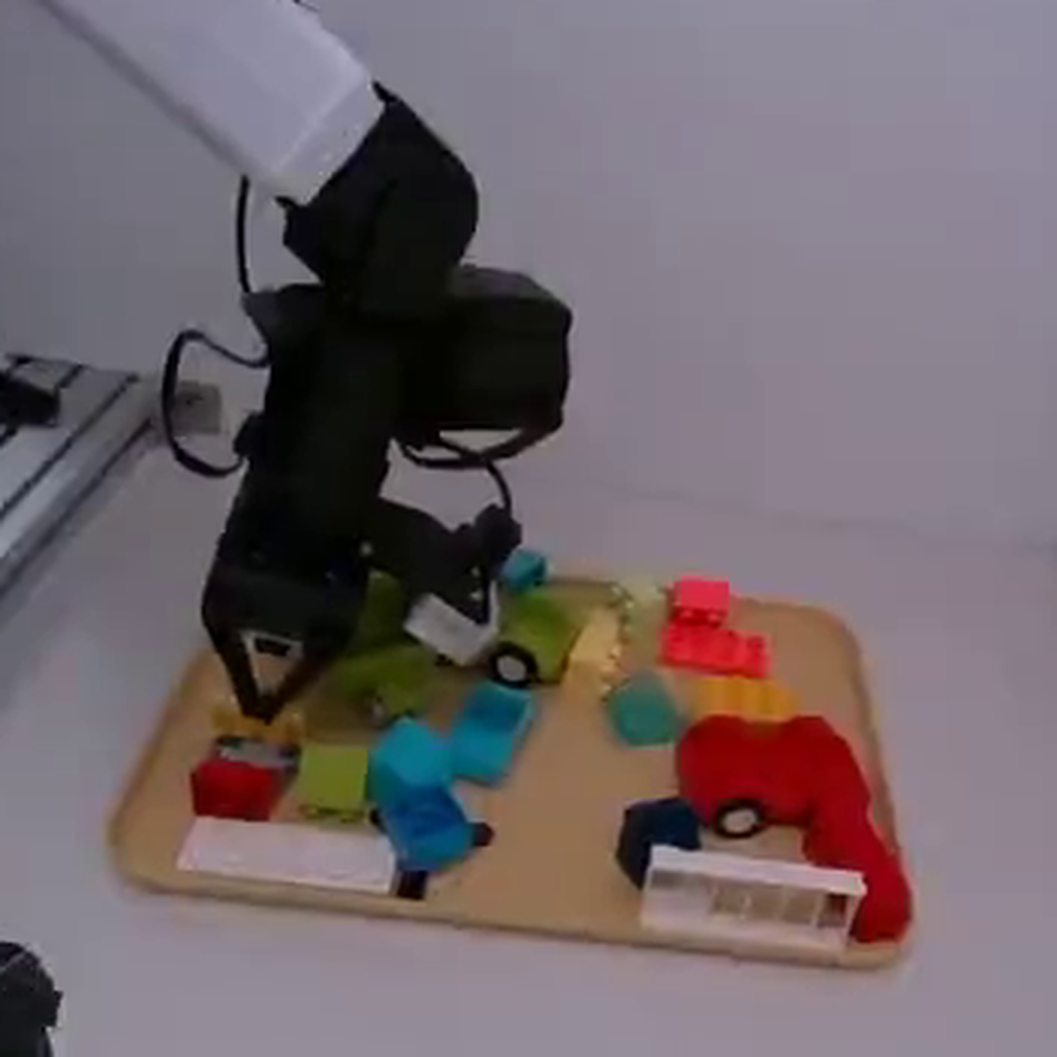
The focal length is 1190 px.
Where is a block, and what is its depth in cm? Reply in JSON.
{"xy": [645, 715], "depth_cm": 64.5}
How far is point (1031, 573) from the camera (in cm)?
84.3
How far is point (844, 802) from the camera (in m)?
0.584
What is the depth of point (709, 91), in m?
0.707
